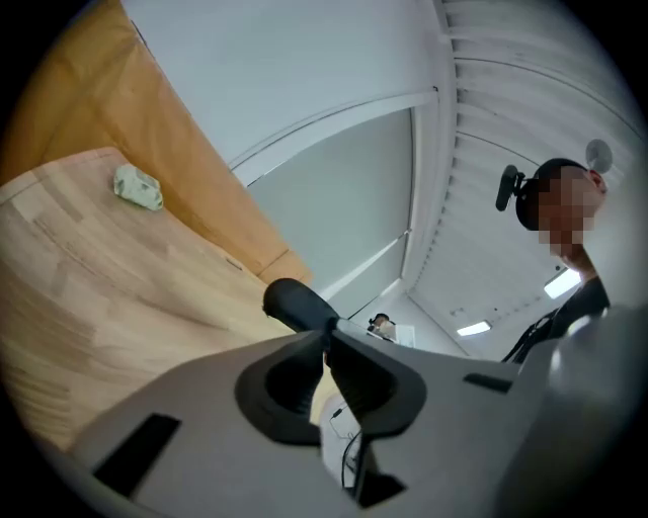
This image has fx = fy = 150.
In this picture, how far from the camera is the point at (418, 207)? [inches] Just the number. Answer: 73.0
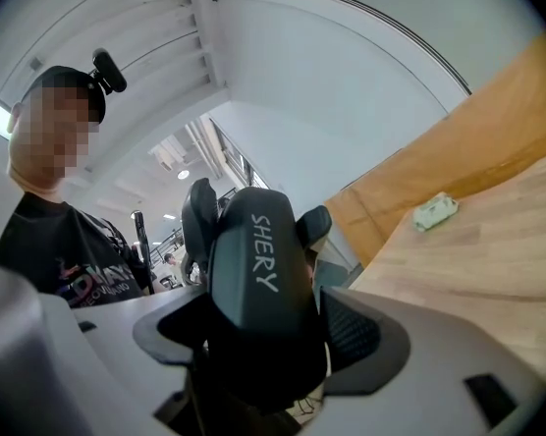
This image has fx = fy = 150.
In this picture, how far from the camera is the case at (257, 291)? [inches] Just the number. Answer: 3.4
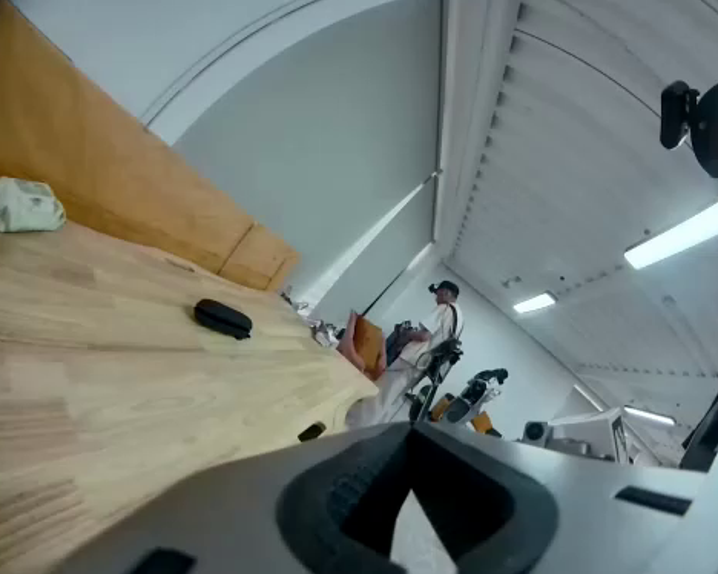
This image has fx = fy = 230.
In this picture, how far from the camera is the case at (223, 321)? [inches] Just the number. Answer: 21.9
